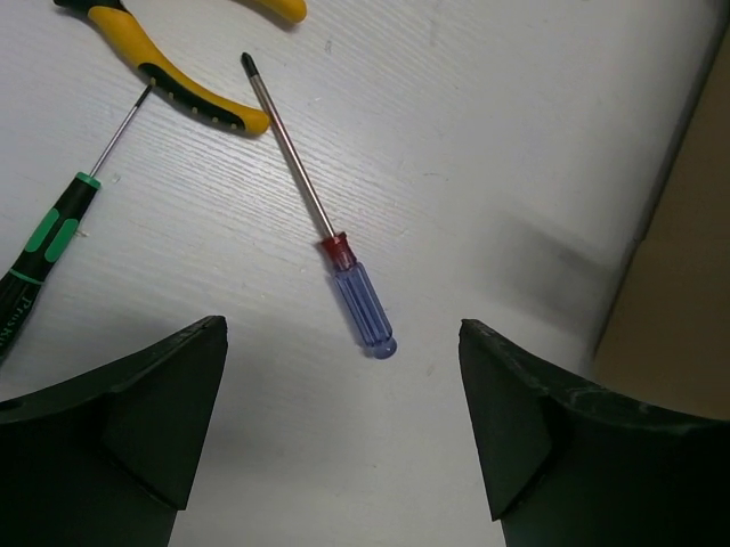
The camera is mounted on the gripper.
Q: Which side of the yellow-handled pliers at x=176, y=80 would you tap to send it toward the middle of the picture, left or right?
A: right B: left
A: B
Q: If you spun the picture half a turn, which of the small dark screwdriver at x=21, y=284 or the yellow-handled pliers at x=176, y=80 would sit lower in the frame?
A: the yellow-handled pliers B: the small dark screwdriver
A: A
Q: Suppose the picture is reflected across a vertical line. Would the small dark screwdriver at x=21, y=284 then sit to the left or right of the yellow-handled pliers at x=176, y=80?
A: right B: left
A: A
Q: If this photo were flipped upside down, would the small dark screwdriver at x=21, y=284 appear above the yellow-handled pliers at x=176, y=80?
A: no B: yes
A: B
